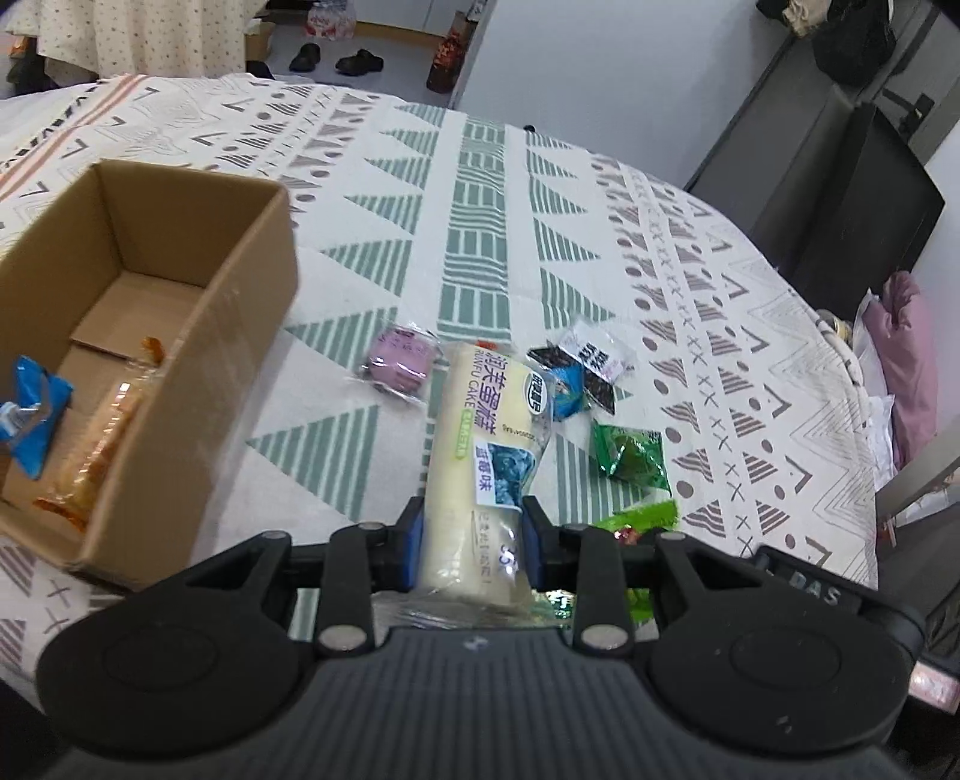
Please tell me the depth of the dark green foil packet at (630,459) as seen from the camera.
~0.269 m

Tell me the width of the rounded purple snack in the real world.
~0.039 m

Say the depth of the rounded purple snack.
~0.262 m

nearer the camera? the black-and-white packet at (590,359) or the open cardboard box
The open cardboard box

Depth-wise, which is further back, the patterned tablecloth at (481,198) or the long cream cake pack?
The patterned tablecloth

